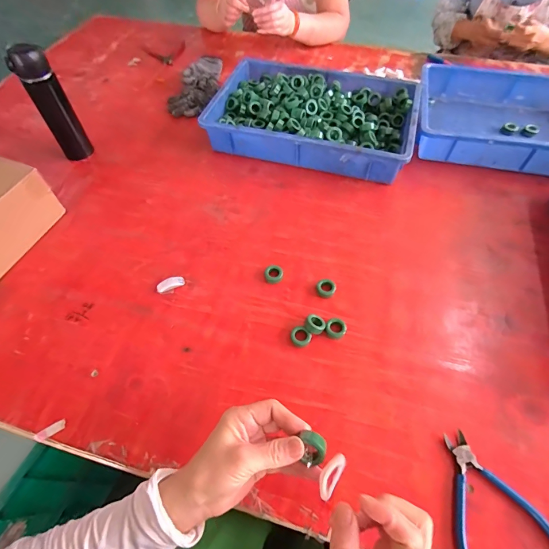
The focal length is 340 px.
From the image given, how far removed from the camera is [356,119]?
71.6 cm

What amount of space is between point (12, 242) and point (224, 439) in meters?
0.525

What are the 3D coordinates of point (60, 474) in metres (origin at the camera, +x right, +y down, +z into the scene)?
(-0.473, 0.442, 0.750)

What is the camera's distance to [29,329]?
52.4cm

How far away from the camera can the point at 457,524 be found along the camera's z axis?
38.5cm

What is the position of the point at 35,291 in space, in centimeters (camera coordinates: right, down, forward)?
(-39.4, 2.8, 56.0)

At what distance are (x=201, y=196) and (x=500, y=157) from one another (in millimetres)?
611

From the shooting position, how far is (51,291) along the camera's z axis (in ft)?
1.844

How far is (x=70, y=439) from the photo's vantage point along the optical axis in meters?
0.444

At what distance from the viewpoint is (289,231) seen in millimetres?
631

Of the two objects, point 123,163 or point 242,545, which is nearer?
point 242,545

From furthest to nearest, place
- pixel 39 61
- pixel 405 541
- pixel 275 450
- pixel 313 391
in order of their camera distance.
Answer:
pixel 39 61 → pixel 313 391 → pixel 275 450 → pixel 405 541

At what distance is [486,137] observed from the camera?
2.181 feet

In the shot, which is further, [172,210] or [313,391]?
[172,210]

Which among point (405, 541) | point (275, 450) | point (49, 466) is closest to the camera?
point (405, 541)

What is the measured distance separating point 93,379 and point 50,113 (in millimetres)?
541

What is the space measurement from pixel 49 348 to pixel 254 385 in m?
0.310

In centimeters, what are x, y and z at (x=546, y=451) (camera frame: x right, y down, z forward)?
(34.5, 22.3, 43.0)

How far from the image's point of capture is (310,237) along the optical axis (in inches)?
24.52

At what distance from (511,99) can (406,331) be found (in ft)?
2.339

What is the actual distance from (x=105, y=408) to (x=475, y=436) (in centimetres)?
48.9

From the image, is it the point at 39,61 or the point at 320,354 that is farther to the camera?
the point at 39,61

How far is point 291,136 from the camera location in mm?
677
